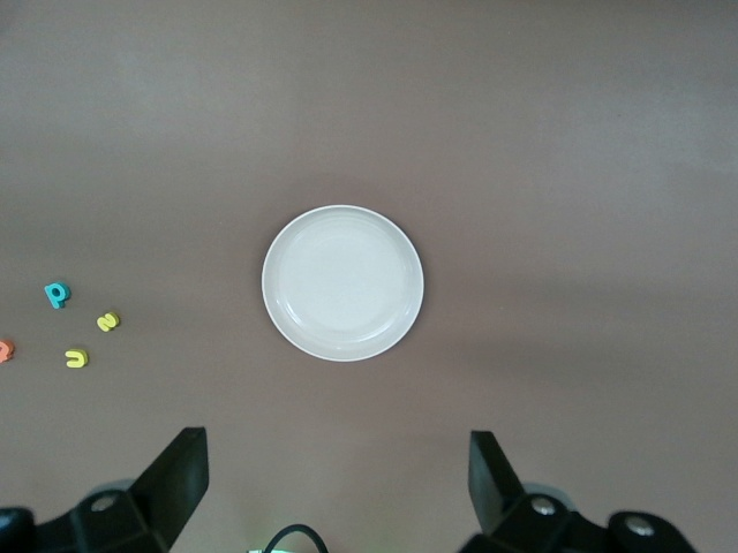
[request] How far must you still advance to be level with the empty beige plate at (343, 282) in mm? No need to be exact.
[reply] About 406 millimetres
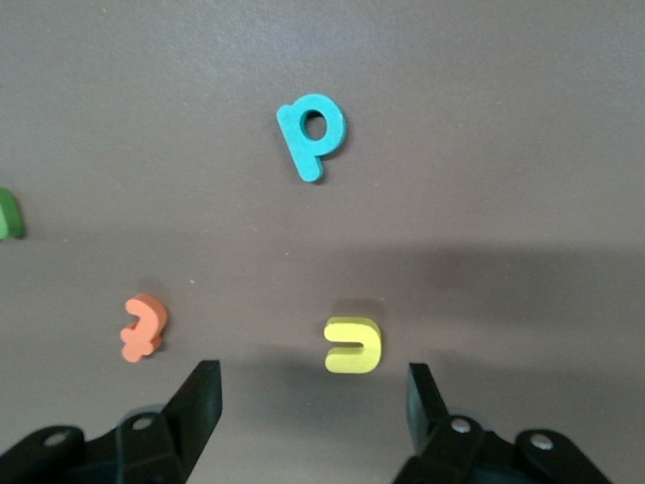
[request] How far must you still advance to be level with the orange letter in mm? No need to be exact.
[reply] About 25 millimetres
